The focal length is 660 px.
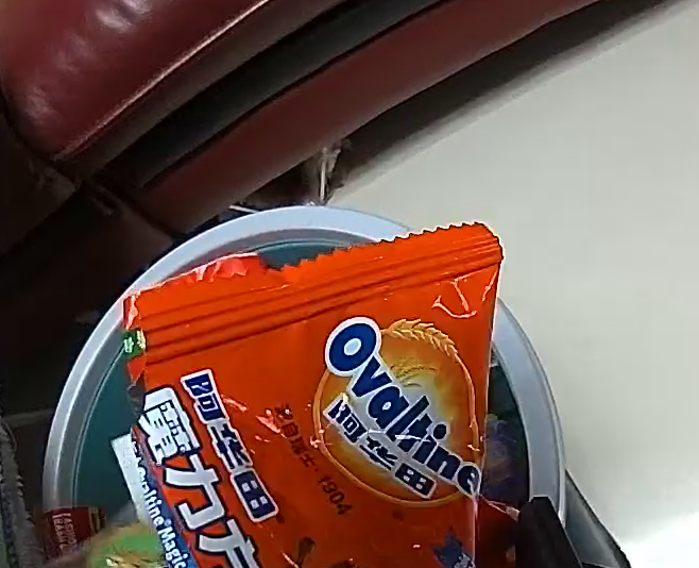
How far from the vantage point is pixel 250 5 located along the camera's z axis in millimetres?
498

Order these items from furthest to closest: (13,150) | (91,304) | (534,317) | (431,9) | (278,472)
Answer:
(91,304) > (534,317) > (431,9) > (13,150) > (278,472)

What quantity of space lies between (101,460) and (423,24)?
0.498 metres

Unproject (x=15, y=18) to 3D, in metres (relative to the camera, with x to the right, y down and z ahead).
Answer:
(-0.316, -0.257, 0.526)

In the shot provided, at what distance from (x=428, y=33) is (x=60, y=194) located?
0.387 metres

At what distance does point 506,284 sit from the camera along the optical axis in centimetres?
69.7

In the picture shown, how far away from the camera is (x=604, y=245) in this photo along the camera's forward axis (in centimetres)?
67.3

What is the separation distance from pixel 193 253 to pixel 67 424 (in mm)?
103

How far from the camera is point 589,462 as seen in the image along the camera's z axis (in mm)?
590

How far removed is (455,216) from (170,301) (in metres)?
0.690

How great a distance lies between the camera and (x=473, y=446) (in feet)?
0.321

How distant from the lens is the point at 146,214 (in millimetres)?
678

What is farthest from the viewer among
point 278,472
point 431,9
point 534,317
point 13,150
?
point 534,317

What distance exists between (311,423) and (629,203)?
0.681 m

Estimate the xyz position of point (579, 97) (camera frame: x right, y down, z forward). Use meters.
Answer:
(0.282, -0.238, 0.758)

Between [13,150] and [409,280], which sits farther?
[13,150]

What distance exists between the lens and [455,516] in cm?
9.6

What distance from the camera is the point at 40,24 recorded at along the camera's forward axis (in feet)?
1.657

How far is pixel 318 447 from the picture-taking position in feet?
0.287

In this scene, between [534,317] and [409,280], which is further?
[534,317]

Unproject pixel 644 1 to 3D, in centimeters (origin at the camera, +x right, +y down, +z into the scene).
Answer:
(39.8, -40.2, 78.3)

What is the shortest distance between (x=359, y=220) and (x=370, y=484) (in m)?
0.184
